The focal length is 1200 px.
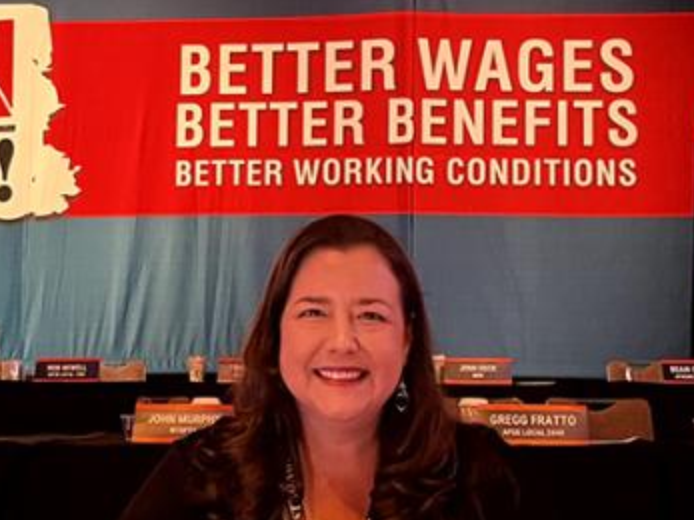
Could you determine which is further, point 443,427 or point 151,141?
point 151,141

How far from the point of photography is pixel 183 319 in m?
6.50

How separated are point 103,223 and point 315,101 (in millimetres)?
1344

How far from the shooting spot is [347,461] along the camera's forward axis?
1.51 metres

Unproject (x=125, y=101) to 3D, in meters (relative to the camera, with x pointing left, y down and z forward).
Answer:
(1.23, -0.88, 6.67)

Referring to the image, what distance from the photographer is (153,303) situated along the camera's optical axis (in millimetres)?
6517

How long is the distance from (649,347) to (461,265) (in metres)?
1.06

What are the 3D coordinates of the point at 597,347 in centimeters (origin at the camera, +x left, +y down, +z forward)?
(-131, 46, 636)

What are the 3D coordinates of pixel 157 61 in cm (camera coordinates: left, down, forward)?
(106, -111, 670)

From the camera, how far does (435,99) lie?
6582 mm

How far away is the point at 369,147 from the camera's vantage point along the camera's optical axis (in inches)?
258

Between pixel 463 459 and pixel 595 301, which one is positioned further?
pixel 595 301

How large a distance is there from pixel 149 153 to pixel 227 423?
5218 millimetres

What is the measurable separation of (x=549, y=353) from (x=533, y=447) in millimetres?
3896

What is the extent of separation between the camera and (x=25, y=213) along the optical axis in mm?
6620

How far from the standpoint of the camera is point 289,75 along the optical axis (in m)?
6.66

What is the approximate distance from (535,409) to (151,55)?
447 centimetres

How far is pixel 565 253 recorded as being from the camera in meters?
6.46

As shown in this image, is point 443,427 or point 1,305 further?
point 1,305

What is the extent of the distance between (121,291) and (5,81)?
53.8 inches

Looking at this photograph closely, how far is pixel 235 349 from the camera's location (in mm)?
6450
